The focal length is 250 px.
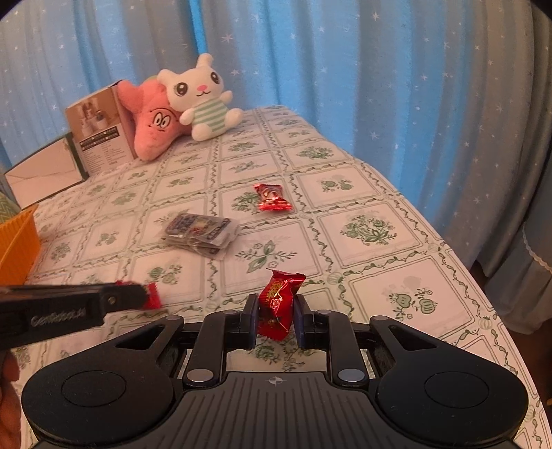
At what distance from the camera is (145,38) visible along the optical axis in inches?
20.20

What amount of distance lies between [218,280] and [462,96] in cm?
91.8

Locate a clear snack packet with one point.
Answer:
(199,232)

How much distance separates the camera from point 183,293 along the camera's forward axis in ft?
0.70

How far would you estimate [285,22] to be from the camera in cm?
51.9

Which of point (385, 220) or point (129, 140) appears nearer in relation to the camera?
point (385, 220)

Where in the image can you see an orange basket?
(15,242)

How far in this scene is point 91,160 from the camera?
46.8 centimetres

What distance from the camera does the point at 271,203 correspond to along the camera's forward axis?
0.27 meters

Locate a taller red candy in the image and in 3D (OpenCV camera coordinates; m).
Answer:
(280,297), at (0.003, 0.031, 0.136)

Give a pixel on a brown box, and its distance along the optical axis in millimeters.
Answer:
(100, 128), 429 millimeters

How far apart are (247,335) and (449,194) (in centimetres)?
106.5

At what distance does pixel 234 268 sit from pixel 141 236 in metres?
0.14

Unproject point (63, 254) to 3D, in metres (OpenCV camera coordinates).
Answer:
(-0.307, 0.022, 0.281)

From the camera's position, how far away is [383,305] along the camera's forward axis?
0.18 metres

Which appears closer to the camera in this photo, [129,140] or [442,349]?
[442,349]

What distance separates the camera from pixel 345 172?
0.32 meters

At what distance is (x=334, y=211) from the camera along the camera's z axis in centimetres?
26.7

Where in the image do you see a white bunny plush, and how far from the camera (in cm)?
[203, 100], 43.7 cm

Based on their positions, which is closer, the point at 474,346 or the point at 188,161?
the point at 474,346

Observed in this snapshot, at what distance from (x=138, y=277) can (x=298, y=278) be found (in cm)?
17.6

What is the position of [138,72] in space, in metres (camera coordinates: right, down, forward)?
(-0.429, -0.522, 0.597)

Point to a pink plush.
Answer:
[152, 124]
